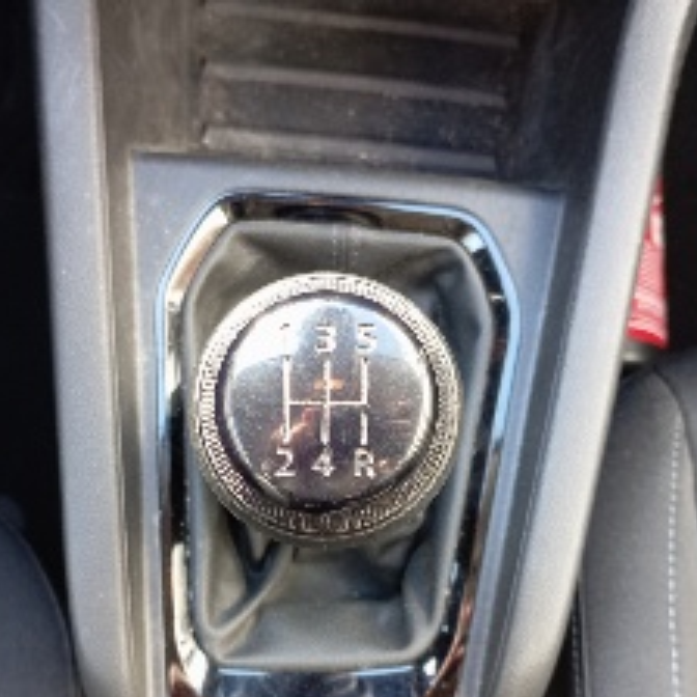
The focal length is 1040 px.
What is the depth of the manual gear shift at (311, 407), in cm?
25.4
